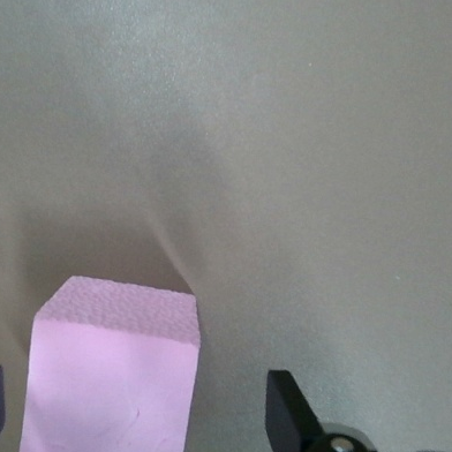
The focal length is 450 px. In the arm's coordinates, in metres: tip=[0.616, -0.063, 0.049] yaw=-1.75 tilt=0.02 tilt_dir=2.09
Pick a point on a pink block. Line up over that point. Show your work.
Pink block: at (115, 346)
Spot straight below the gripper: (135, 393)
Error right in the image: about -0.007 m
Error up in the image: about 0.020 m
Image right, in the arm's axes = (cos(yaw), sin(yaw)) = (cos(-1.75), sin(-1.75)) = (-0.178, -0.984)
Image up, in the arm's axes = (-sin(yaw), cos(yaw)) = (0.984, -0.178)
Move = error right * image right + error up * image up = -0.007 * (-0.178, -0.984) + 0.020 * (0.984, -0.178) = (0.021, 0.003) m
Goal = tip + move = (0.616, -0.063) + (0.021, 0.003) = (0.637, -0.060) m
Distance to move = sqrt(0.021^2 + 0.003^2) = 0.021 m
Lined up already (within 0.02 m)? 0.021 >= 0.02, so no
